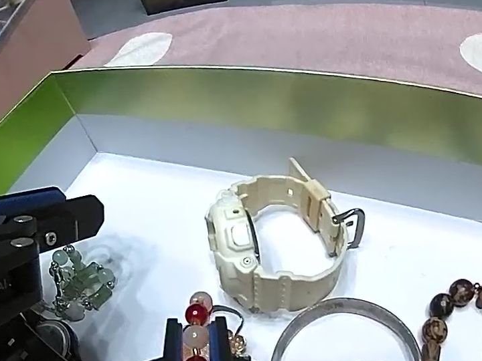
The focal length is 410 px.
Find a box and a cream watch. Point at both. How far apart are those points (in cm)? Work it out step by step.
Box: pixel (466, 185), depth ~ 15.7 cm
Cream watch: pixel (231, 233), depth ~ 15.8 cm
Difference across the image ~ 11.0 cm
Depth difference = 15.8 - 15.7 = 0.1 cm
Total distance = sqrt(difference across the image**2 + depth difference**2) = sqrt(11.0**2 + 0.1**2) = 11.0 cm
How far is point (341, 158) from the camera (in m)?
0.185
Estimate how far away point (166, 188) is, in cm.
24.3
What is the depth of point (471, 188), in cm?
15.7
